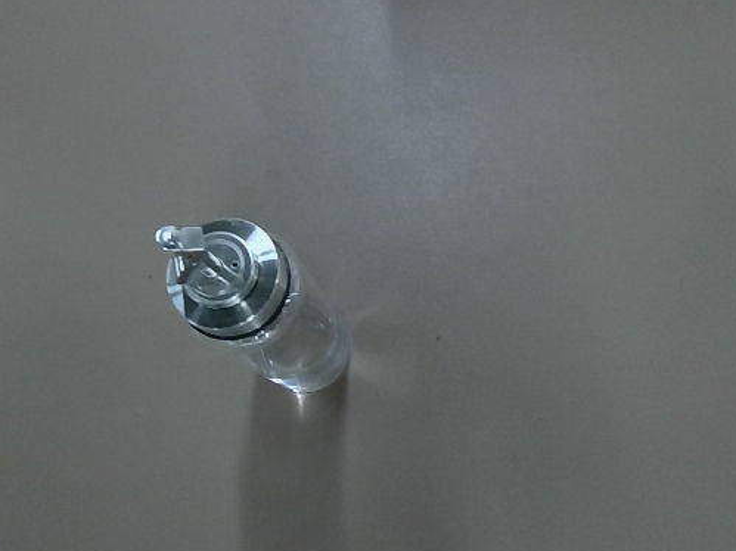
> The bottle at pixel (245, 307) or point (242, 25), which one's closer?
the bottle at pixel (245, 307)
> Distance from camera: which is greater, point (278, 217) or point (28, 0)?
point (28, 0)
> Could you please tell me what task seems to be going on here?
No action is clearly under way, but the camera may be viewing the clear bottle from above before it is picked up.
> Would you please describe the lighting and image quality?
Dim, greyish lighting with slightly soft detail.
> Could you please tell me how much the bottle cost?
I'm sorry, but I can't tell the bottle's price from a photo.
